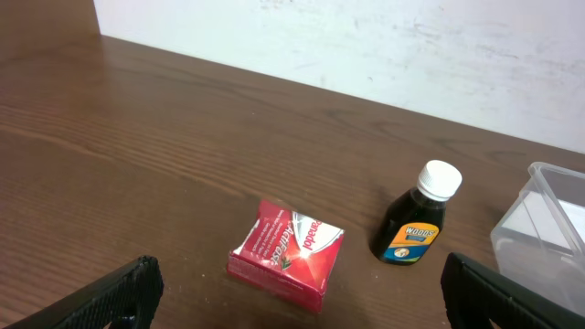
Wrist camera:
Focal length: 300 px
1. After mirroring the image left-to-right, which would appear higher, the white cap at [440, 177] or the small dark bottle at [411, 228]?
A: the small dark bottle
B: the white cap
B
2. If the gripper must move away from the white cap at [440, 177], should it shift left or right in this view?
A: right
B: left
B
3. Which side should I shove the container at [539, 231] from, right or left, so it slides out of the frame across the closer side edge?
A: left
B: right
A
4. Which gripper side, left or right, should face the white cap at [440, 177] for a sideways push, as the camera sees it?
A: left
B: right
B
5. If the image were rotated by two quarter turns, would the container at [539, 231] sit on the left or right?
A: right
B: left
B
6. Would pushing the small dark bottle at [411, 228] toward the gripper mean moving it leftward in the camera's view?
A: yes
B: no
A
